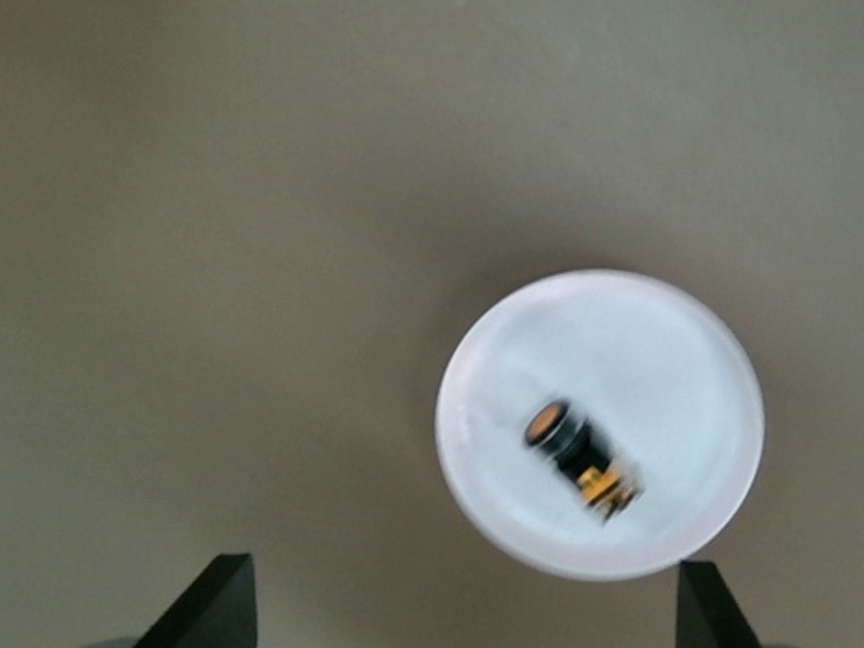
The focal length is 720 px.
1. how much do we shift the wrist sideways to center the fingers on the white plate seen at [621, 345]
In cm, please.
Right by 7.0 centimeters
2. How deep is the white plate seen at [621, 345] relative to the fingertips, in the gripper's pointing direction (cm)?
24.6 centimeters
